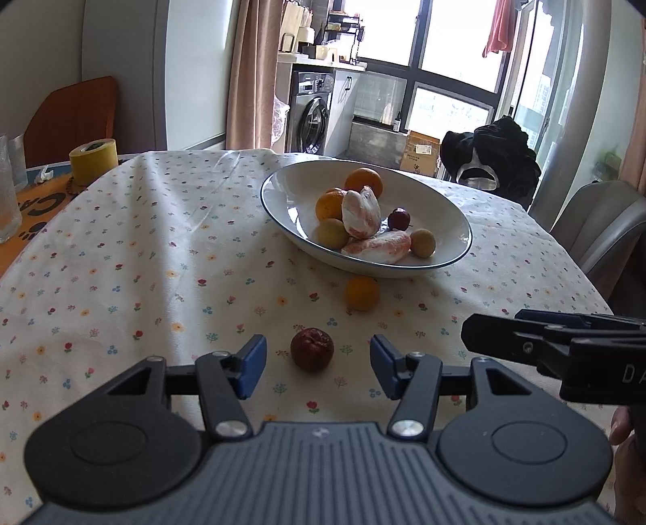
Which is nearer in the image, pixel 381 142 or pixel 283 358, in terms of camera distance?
pixel 283 358

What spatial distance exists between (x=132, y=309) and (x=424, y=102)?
113.08 inches

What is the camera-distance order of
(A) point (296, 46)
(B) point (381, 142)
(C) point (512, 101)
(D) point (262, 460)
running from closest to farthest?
(D) point (262, 460) → (A) point (296, 46) → (C) point (512, 101) → (B) point (381, 142)

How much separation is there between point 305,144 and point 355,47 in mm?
1302

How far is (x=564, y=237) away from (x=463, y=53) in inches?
78.21

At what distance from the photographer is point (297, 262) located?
248mm

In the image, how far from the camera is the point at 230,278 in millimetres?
229

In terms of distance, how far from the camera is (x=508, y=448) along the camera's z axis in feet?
0.149

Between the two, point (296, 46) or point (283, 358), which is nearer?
point (283, 358)

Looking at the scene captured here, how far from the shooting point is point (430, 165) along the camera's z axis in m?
2.238

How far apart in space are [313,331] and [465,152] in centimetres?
117.1

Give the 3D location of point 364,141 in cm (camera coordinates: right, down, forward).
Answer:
(43.3, -121.6, 265.6)

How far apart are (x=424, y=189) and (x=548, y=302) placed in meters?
0.198

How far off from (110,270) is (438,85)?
281.6 centimetres

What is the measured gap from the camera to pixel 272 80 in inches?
42.09

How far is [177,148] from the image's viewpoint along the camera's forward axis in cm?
85.5

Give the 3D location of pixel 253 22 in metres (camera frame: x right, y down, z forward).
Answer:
(-0.248, -0.930, 0.827)

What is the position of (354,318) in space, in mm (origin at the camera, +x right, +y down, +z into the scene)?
(25, 35, 211)

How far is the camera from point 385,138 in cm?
257.5

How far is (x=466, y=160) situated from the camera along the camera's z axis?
1.052 m

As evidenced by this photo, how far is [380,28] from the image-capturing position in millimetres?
2038

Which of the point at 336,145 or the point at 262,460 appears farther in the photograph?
the point at 336,145

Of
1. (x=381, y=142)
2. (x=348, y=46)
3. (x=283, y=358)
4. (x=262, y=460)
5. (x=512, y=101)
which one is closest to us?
(x=262, y=460)
